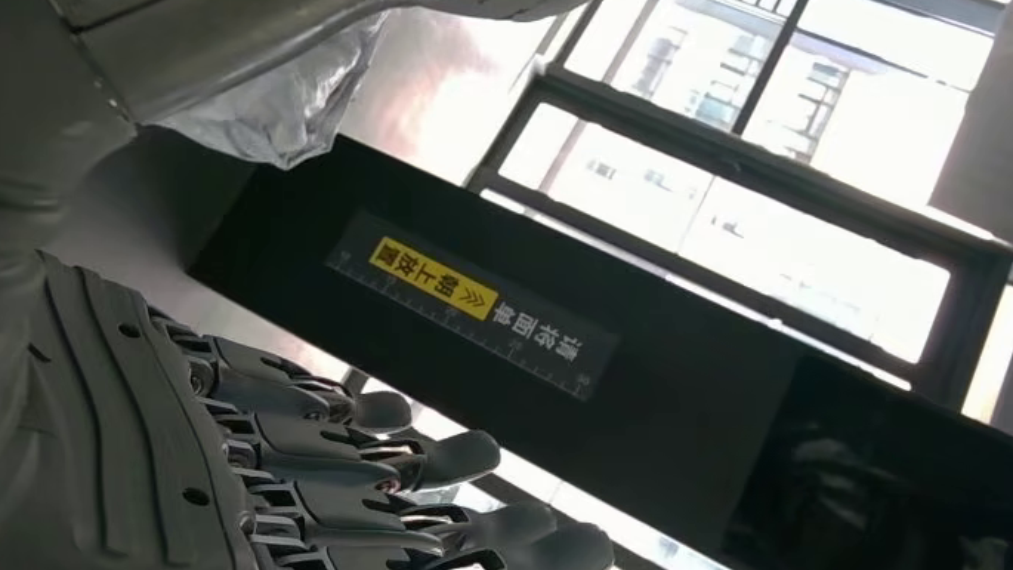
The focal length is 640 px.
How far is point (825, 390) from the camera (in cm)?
40.2
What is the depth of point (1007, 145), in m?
2.42
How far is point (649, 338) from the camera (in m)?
0.42
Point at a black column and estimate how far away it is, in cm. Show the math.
Location: (586, 397)
Opposite edges: (605, 501), (698, 296)
Apparent span = √((698 − 605)² + (501 − 296)²) = 225 px
Actual span ≈ 14.7 cm
Depth = focal length × actual span ÷ apparent span = 640 × 14.7 ÷ 225 = 41.8 cm
